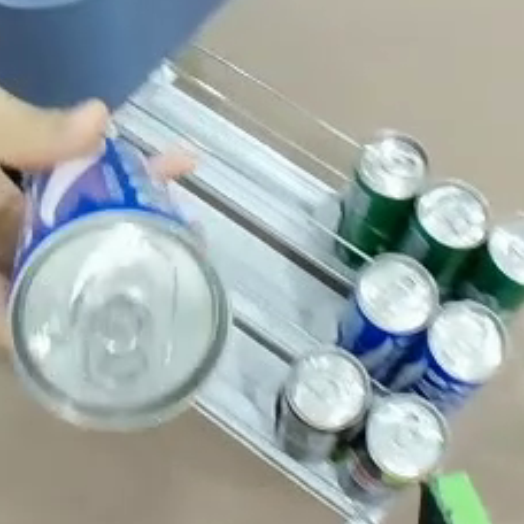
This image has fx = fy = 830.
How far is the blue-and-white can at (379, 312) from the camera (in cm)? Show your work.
Actual size ~ 4.9 cm
Edges: (350, 299), (421, 332)
Size in the image = sqrt((421 - 350)**2 + (332 - 299)**2) = 78 px
Distance = focal length * actual size / size in the image = 830 * 4.9 / 78 = 52.1 cm
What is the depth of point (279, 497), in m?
0.585
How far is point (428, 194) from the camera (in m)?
0.535
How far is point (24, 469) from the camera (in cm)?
59.2
